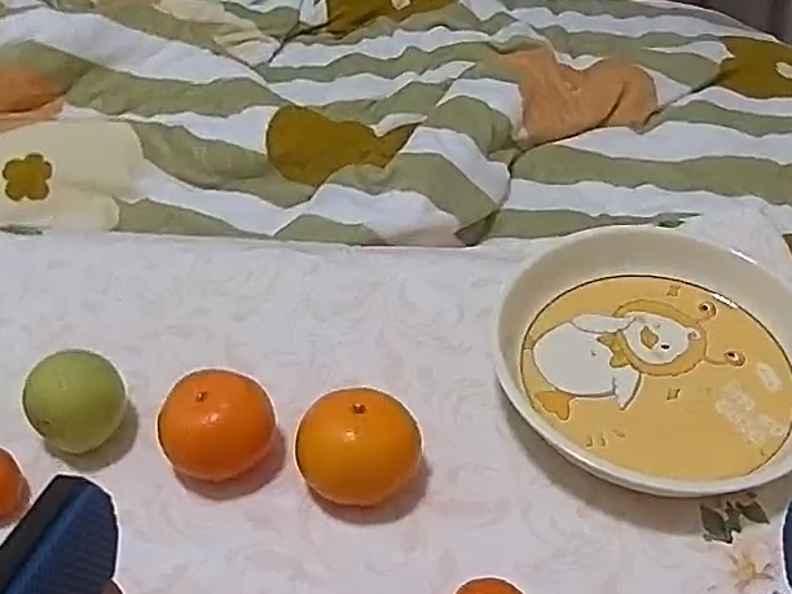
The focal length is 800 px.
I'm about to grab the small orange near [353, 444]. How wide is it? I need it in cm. Approx. 5.7cm.
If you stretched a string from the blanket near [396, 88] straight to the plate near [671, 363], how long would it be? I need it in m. Approx. 0.716m.
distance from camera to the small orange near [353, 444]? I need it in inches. Approx. 13.8in.
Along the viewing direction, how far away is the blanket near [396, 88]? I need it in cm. Approx. 106.6cm.
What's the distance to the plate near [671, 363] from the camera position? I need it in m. Approx. 0.443m.
